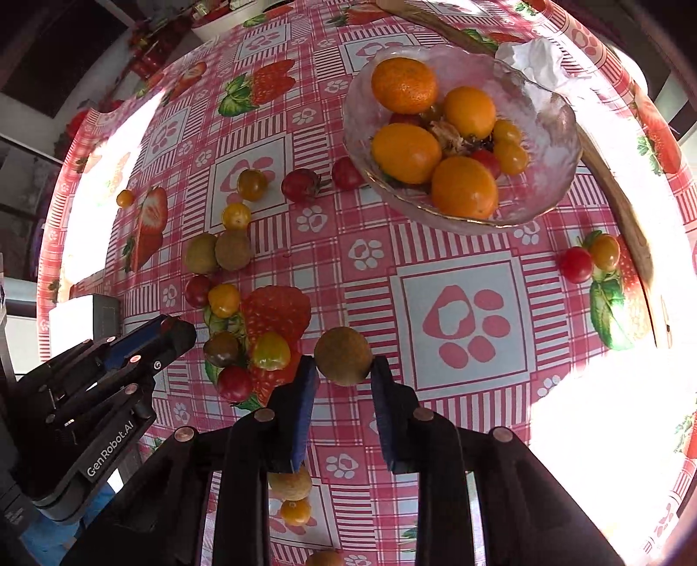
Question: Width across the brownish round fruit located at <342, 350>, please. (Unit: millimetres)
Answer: About 25 millimetres

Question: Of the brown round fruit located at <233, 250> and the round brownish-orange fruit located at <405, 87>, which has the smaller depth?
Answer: The round brownish-orange fruit

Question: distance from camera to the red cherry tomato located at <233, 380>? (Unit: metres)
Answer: About 0.142 metres

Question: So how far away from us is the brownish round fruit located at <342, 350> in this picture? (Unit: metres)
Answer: About 0.109 metres

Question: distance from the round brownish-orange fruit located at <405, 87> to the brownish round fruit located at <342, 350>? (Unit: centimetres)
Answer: About 13.4 centimetres

